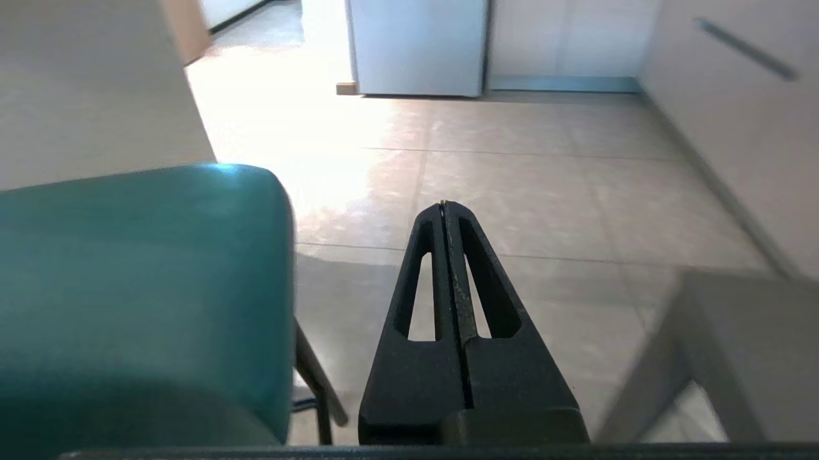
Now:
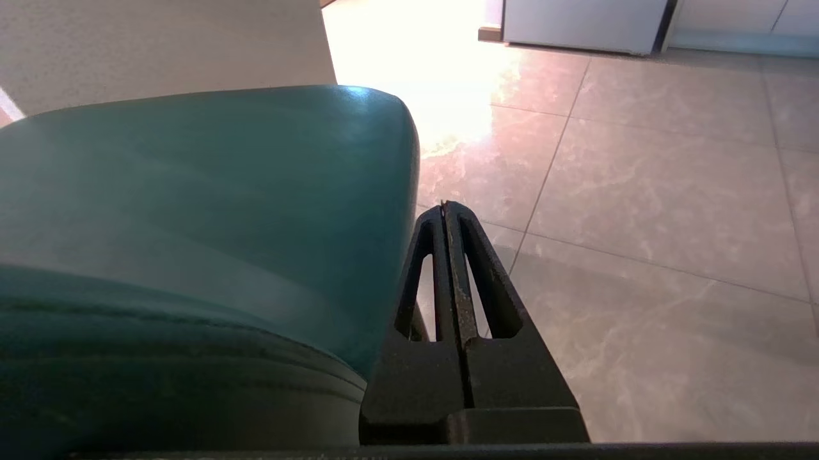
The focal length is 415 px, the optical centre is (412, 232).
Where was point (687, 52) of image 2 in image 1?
[504, 92]
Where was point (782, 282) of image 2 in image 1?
[599, 252]
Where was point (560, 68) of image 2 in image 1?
[411, 112]
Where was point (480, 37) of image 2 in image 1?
[338, 92]
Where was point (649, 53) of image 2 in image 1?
[477, 95]
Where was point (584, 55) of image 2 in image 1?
[428, 100]
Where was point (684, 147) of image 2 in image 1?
[516, 164]
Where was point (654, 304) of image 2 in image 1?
[517, 287]
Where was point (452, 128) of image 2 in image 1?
[326, 172]
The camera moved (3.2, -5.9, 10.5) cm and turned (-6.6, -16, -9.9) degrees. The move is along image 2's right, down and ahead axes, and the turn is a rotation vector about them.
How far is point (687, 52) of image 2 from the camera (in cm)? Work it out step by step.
Match in image 1: (504, 92)
Lens distortion: small
With the camera's turn undone = (504, 92) rotated by (6.6, 16, 9.9) degrees = (678, 47)
Shift in x = 678 - 687 = -9 px, too small to triangulate
Depth ≈ 166.6 cm
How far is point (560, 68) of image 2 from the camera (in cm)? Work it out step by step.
Match in image 1: (411, 112)
Lens distortion: small
With the camera's turn undone = (411, 112) rotated by (6.6, 16, 9.9) degrees = (560, 63)
Shift in y = 63 - 68 = -5 px, too small to triangulate
Depth ≈ 166.5 cm
